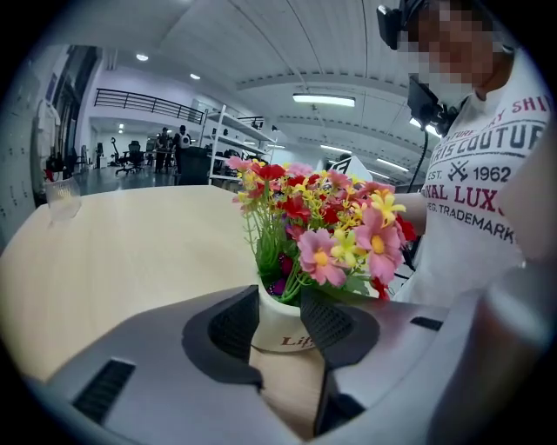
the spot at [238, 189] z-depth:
3.5 meters.
